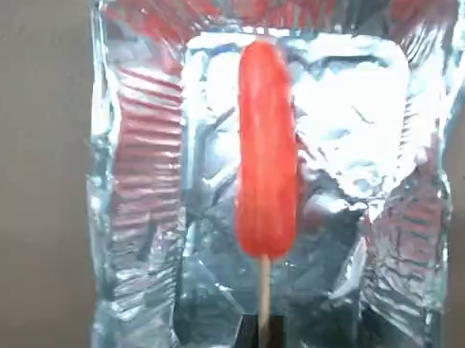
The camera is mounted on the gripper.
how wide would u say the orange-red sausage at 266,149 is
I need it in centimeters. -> Around 2.5 centimeters
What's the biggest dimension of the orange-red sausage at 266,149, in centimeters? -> Around 9.3 centimeters
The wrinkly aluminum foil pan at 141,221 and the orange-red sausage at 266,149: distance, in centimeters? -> Around 6.4 centimeters
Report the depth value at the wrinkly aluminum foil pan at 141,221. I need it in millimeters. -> Around 164 millimeters
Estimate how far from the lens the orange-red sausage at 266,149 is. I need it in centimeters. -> Around 15.6 centimeters
